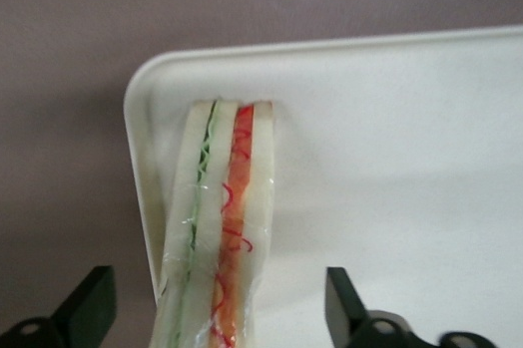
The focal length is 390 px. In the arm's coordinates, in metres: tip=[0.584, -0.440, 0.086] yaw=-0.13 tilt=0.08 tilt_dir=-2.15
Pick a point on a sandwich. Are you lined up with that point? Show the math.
Sandwich: pixel (220, 236)
Going straight down, the gripper lands at: (225, 263)
Offset right in the image ~ -0.003 m
Offset up in the image ~ 0.009 m
Image right, in the arm's axes = (cos(yaw), sin(yaw)) = (cos(-0.13), sin(-0.13)) = (0.992, -0.130)
Image up, in the arm's axes = (-sin(yaw), cos(yaw)) = (0.130, 0.992)
Move = offset right * image right + offset up * image up = -0.003 * (0.992, -0.130) + 0.009 * (0.130, 0.992) = (-0.002, 0.009) m
New position = tip + move = (0.584, -0.440) + (-0.002, 0.009) = (0.582, -0.431) m
Length of the move = sqrt((-0.002)**2 + 0.009**2) = 0.009 m
Lined up (within 0.02 m)? 0.009 < 0.02, so yes
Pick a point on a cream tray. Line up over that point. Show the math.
Cream tray: pixel (409, 137)
Going straight down, the gripper lands at: (225, 263)
Offset right in the image ~ 0.107 m
Offset up in the image ~ 0.041 m
Image right, in the arm's axes = (cos(yaw), sin(yaw)) = (cos(-0.13), sin(-0.13)) = (0.992, -0.130)
Image up, in the arm's axes = (-sin(yaw), cos(yaw)) = (0.130, 0.992)
Move = offset right * image right + offset up * image up = 0.107 * (0.992, -0.130) + 0.041 * (0.130, 0.992) = (0.111, 0.027) m
New position = tip + move = (0.584, -0.440) + (0.111, 0.027) = (0.695, -0.413) m
Length of the move = sqrt(0.111**2 + 0.027**2) = 0.114 m
Lined up before the move (within 0.02 m)? 0.114 >= 0.02, so no
